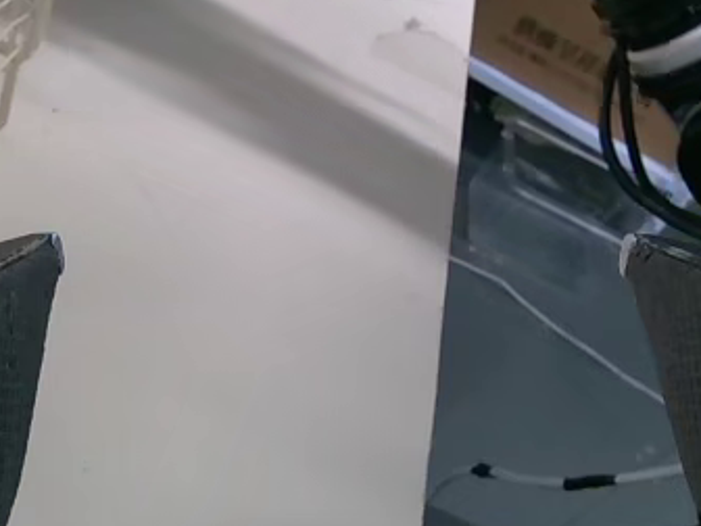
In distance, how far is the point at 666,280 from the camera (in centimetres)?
9.6

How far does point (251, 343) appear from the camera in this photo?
276mm

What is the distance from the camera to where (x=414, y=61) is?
0.456 meters

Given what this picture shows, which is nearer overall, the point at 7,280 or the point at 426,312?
the point at 7,280

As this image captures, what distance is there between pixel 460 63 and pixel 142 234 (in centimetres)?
26.2

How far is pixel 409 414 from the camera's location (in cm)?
29.0

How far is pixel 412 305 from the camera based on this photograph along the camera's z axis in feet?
1.069

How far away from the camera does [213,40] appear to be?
0.378m

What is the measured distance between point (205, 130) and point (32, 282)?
254mm

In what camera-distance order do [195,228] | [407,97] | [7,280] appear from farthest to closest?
[407,97]
[195,228]
[7,280]

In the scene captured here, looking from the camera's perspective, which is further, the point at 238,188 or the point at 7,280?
the point at 238,188

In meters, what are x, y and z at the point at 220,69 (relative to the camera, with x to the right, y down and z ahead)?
(-0.059, -0.088, 0.365)

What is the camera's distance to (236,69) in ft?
1.218

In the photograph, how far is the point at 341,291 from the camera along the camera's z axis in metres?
0.312

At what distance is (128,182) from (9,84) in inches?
2.13

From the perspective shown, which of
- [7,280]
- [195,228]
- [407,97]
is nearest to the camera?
[7,280]

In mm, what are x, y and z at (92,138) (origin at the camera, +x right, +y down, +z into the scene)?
(-97, -47, 300)

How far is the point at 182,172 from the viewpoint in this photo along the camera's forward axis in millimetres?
312

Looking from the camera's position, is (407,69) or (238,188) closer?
(238,188)

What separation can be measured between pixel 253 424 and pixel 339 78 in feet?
0.690

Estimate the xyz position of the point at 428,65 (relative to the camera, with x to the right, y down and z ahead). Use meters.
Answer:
(0.044, -0.111, 0.461)

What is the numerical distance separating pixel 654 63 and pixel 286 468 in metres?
0.227

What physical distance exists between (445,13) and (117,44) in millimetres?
244
